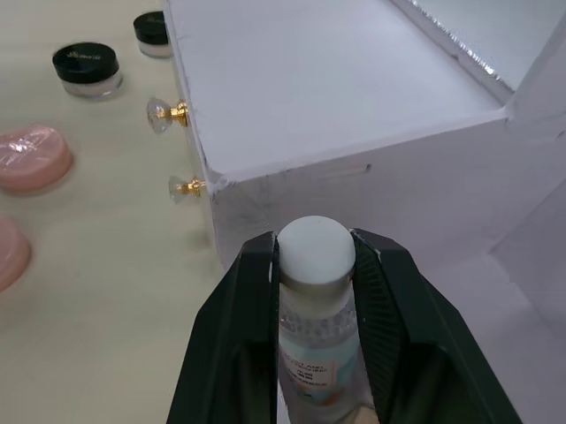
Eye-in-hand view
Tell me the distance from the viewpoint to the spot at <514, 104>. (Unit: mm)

Around 133 millimetres.

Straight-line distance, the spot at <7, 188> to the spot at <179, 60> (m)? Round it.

Around 0.18 metres.

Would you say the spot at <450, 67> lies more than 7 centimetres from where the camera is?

Yep.

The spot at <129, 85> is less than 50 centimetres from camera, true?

Yep.

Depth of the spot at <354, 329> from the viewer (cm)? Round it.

Around 11 centimetres.

